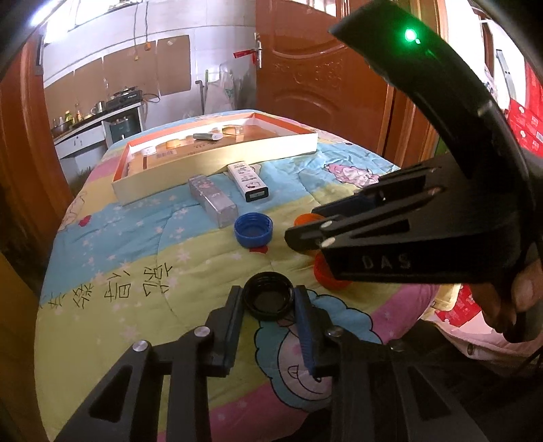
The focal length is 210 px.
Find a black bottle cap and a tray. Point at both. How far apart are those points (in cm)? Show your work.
Black bottle cap: at (268, 295), depth ≈ 12.5 cm
Tray: at (217, 169), depth ≈ 25.1 cm
Offset across the image ≈ 13.9 cm
Depth offset = 25.1 − 12.5 = 12.6 cm
Distance = √(offset across the image² + depth offset²) = √(13.9² + 12.6²) = 18.8 cm
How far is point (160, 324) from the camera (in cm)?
10.9
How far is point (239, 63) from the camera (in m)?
1.629
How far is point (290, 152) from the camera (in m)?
0.290
